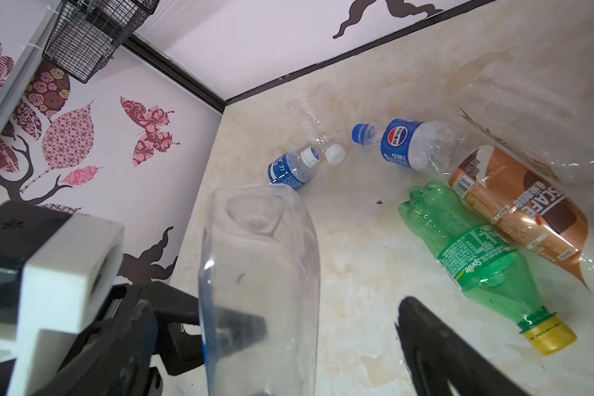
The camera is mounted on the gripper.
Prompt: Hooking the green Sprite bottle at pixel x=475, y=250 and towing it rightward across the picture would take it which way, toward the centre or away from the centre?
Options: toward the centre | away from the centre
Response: away from the centre

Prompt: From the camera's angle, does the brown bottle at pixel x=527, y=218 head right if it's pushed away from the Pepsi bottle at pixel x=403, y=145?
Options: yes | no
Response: yes

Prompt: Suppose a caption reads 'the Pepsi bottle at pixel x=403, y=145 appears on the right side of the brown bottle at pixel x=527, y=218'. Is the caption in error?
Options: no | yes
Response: yes

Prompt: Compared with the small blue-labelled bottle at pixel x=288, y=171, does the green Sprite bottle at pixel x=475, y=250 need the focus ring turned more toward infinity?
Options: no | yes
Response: no

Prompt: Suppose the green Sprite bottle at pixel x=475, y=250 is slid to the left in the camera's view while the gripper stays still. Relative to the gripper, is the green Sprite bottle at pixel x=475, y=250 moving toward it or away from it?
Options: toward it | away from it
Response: toward it

